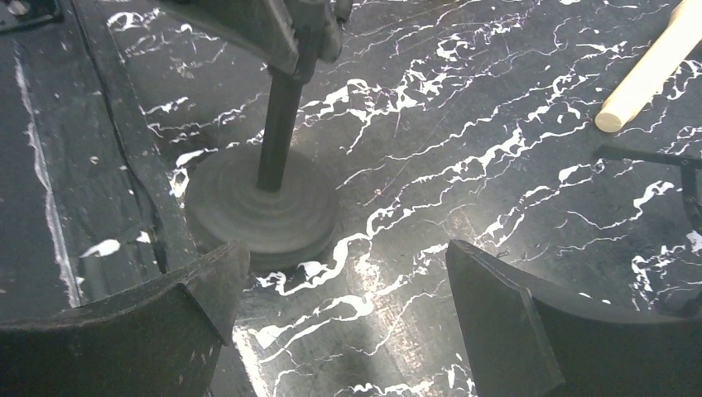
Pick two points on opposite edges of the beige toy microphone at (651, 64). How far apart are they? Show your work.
Actual size ≈ 3.2 cm
Edge pixels: (641, 57), (667, 77)
Size in pixels = √((667 − 641)² + (77 − 57)²) = 33 px
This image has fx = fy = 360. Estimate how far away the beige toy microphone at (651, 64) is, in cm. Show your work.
Distance = focal length × actual size ÷ size in pixels = 360 × 3.2 ÷ 33 = 34.9 cm
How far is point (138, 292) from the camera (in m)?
0.091
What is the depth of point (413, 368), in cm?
27.4
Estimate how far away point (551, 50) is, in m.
0.412
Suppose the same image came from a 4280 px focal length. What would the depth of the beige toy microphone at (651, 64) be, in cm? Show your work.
Distance = focal length × actual size ÷ size in pixels = 4280 × 3.2 ÷ 33 = 415.0 cm
